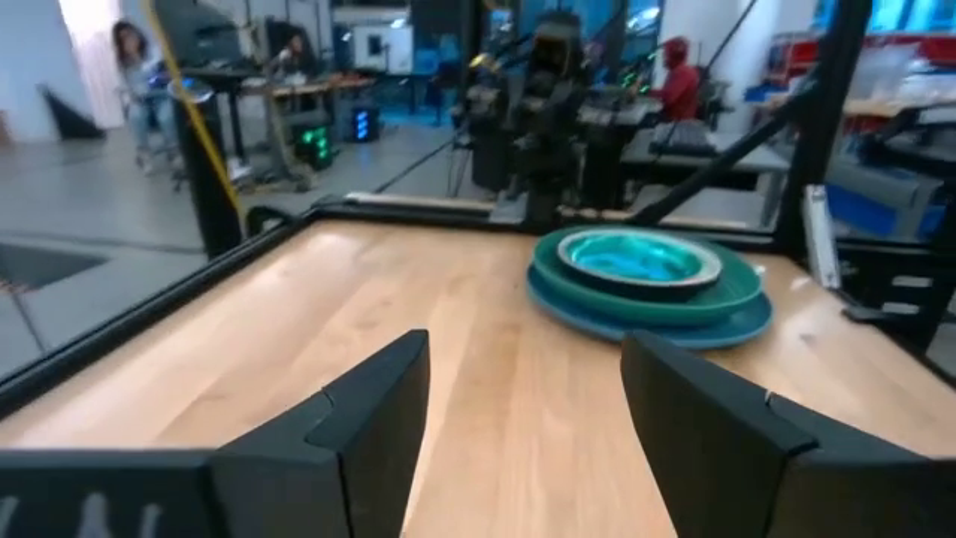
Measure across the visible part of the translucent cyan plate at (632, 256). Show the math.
True size ≈ 18.4 cm
Opposite edges: (559, 247), (721, 268)
Apparent size = √((721 − 559)² + (268 − 247)²) = 163 px
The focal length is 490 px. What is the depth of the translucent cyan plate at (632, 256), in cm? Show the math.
Distance from the camera = focal length × true size / apparent size = 490 × 18.4 / 163 = 55.3 cm
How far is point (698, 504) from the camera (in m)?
0.076
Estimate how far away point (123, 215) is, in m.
3.495
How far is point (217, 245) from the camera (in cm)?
169.3
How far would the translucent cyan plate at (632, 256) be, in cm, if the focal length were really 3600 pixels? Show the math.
Distance from the camera = focal length × true size / apparent size = 3600 × 18.4 / 163 = 406.4 cm
